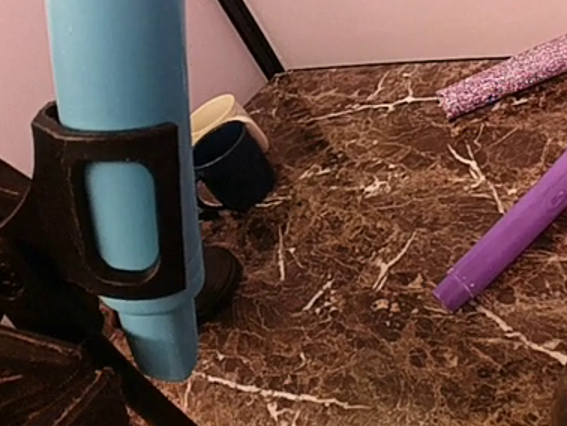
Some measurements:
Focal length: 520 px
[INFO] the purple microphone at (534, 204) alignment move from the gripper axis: 0.156 m right; 0.127 m down.
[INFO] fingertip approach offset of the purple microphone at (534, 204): 0.275 m.
